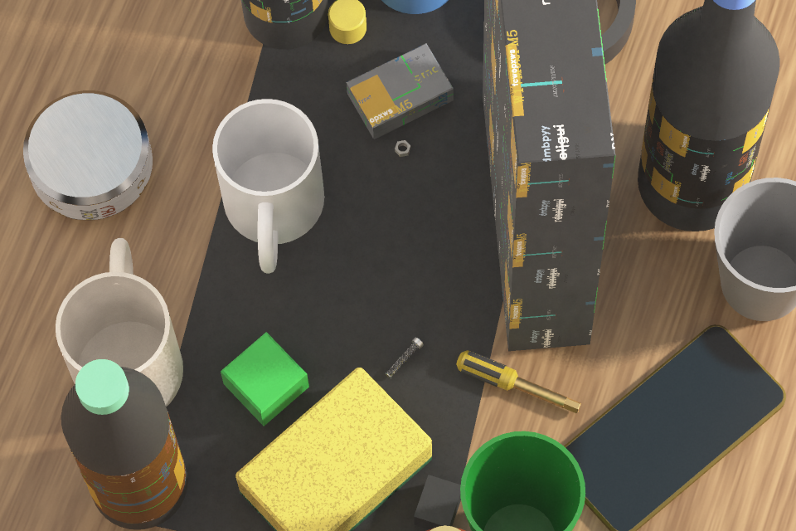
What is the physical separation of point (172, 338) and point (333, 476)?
5.36 inches

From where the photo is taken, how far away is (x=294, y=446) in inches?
67.21

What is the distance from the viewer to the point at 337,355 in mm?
1769

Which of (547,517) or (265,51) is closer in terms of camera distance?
(547,517)

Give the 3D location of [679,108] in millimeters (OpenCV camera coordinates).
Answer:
(173, -97, 1633)

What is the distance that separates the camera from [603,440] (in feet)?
5.692

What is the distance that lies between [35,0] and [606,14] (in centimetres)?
40.2

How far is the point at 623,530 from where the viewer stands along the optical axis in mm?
1712

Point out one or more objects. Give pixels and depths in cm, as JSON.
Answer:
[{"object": "phone", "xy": [673, 428], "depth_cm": 173.7}, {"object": "block", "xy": [264, 378], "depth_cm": 173.3}]

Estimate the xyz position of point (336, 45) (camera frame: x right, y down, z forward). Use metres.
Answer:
(-0.043, -0.154, 1.853)

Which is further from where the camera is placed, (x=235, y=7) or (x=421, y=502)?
(x=235, y=7)

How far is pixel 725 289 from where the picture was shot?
5.751 ft

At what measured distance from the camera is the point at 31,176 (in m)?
1.787

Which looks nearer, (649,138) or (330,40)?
(649,138)

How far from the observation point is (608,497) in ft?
5.646

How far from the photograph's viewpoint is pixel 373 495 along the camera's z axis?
5.566ft

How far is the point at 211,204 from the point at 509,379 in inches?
9.50

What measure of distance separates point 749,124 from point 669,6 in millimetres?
232
